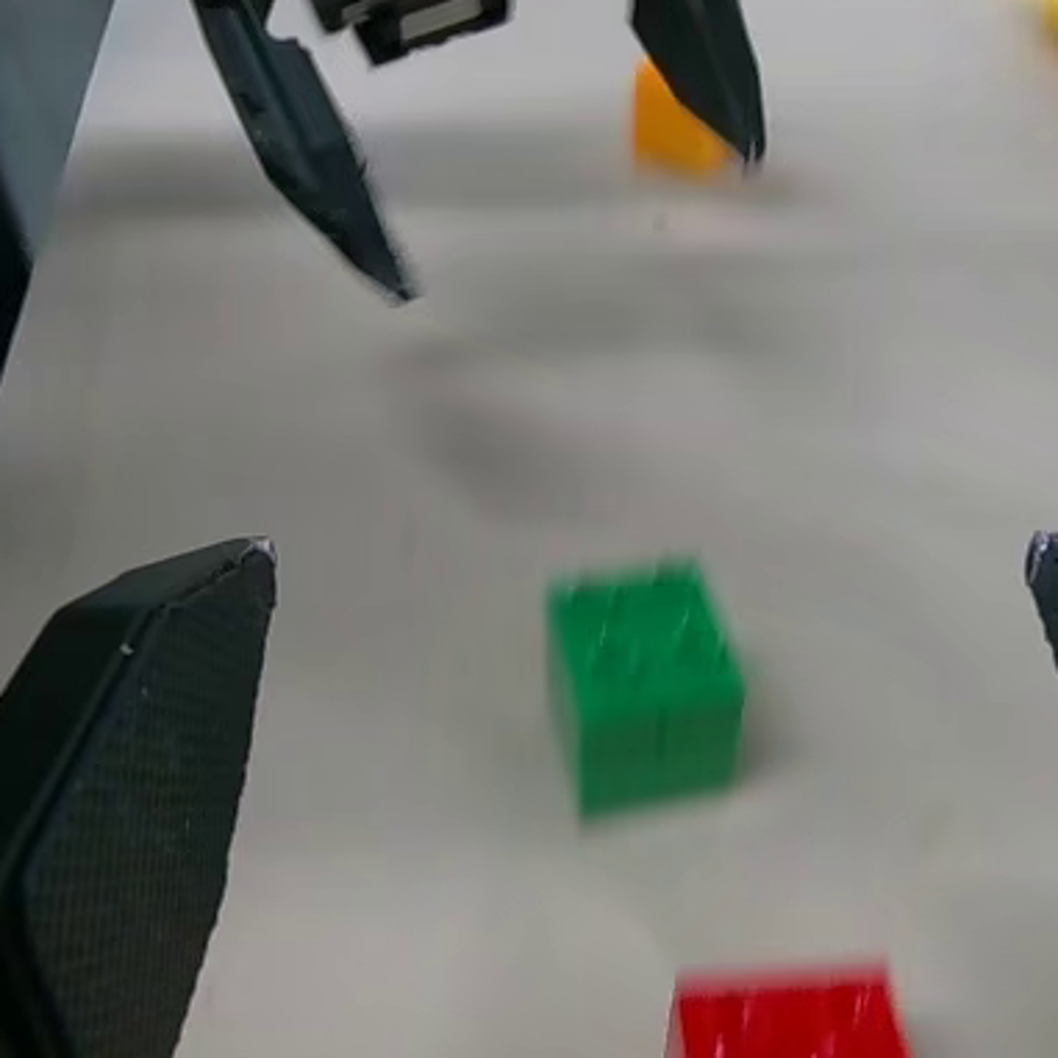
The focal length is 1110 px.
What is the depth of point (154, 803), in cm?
7.2
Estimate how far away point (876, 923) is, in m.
0.183
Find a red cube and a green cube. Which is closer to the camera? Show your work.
Red cube: pixel (776, 1042), depth ~ 14.6 cm
Green cube: pixel (648, 673), depth ~ 19.3 cm
Depths: 14.6 < 19.3
Closer: red cube
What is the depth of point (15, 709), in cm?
6.8
